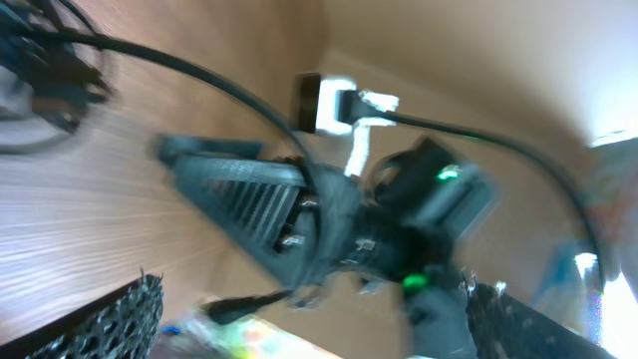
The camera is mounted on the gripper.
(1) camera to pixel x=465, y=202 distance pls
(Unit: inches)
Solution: 9.4
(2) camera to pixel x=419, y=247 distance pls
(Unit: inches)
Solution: 9.9
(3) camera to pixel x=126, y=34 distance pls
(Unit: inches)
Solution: 11.5
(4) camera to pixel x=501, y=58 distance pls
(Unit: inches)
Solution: 24.6
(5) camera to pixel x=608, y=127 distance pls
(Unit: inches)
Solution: 27.2
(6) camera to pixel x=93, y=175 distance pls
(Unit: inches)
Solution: 12.9
